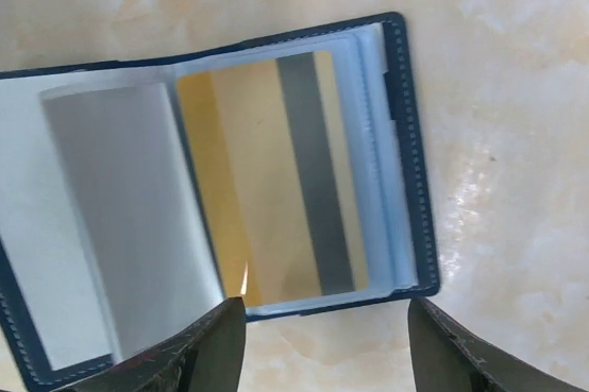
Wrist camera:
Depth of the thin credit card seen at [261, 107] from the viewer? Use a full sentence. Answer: Along the camera's viewing axis, the thin credit card seen at [261, 107] is 15.8 cm out.
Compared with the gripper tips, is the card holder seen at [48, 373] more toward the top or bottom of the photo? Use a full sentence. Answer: The card holder seen at [48, 373] is closer to the bottom edge than the gripper tips.
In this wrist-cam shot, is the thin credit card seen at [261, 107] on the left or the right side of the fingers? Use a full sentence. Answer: In this image, the thin credit card seen at [261, 107] sits on the gripper's left.
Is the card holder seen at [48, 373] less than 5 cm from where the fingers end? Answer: No.
